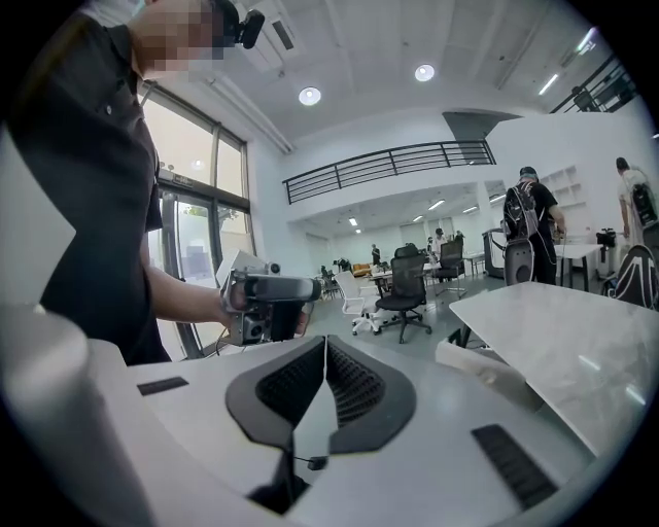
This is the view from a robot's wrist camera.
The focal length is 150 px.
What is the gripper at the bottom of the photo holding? Nothing
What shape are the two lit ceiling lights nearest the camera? They are round.
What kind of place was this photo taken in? A bright, open office space
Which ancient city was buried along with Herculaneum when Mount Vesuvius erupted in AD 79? The Roman city of Pompeii was buried in that eruption.
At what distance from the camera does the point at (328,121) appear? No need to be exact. 3.5 metres
